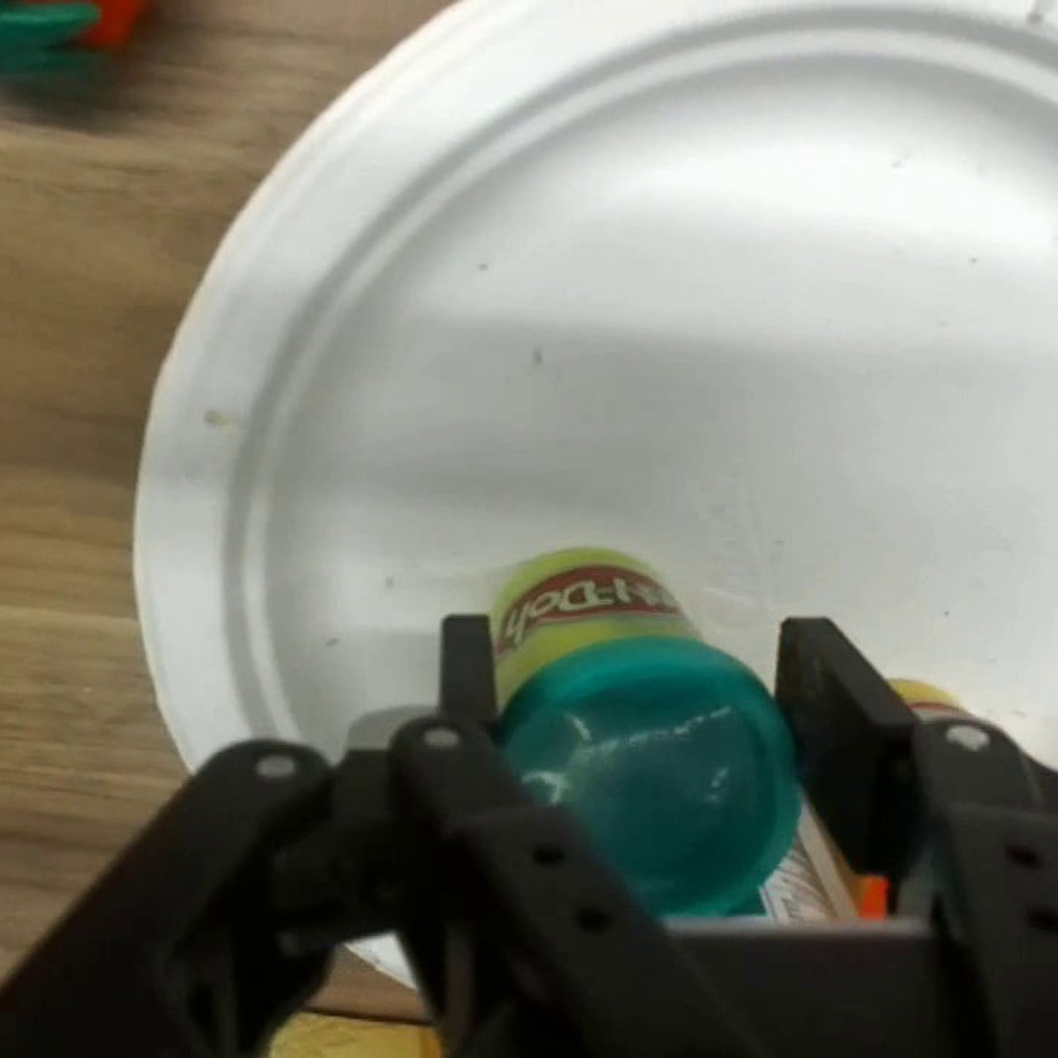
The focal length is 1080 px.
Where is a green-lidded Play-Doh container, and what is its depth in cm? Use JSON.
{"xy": [654, 766], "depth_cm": 15.7}
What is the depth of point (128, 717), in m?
0.217
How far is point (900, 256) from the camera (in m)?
0.180
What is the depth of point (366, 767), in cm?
12.7
